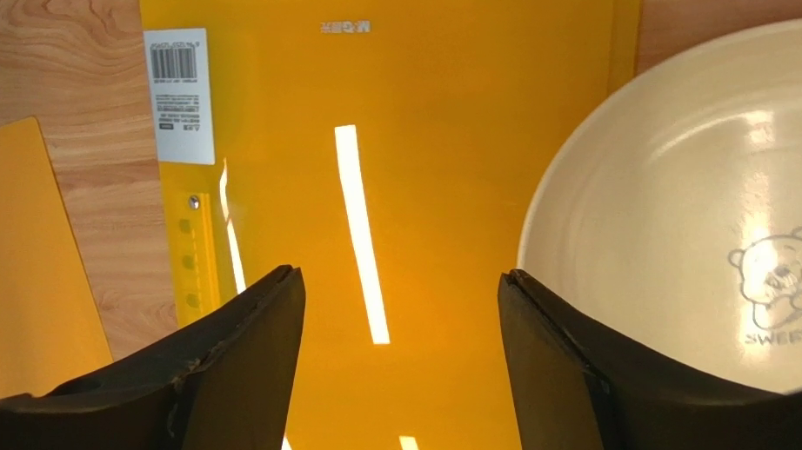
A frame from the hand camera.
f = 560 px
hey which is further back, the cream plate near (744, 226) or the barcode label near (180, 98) the barcode label
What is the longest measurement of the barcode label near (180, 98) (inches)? approx. 2.8 inches
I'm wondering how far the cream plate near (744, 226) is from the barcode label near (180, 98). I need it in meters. approx. 0.269 meters
